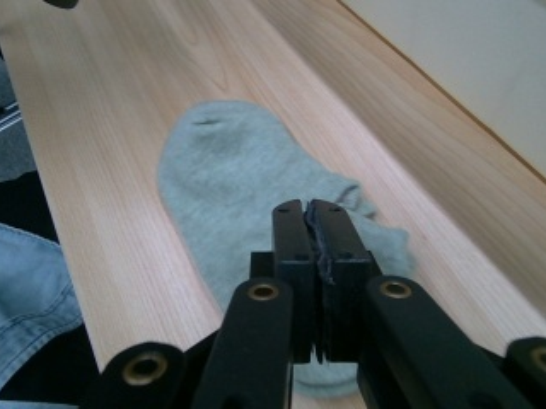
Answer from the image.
Please identify which of the sock at (246, 196) and the point at (43, 218) is nearest the camera. The sock at (246, 196) is in front.
Estimate how far from the lens the point at (499, 220) is. Give it in centimeters. Somewhere near 16.2cm.
What is the distance between the point at (464, 324) and the sock at (246, 196), measured point to point in centimeters? Best guess: 11.0cm.
what depth is the point at (388, 212) at
Give it in centimeters. I'd estimate 17.4cm.
Compare the depth of the point at (464, 324) and the point at (307, 198). Which is farther? It's the point at (307, 198).
I want to know how far the point at (534, 234) is from the camera. Give it in centimeters. About 15.7cm from the camera.
What's the distance to the point at (217, 229) from the camera position in centimeters? Roughly 18.3cm from the viewpoint.
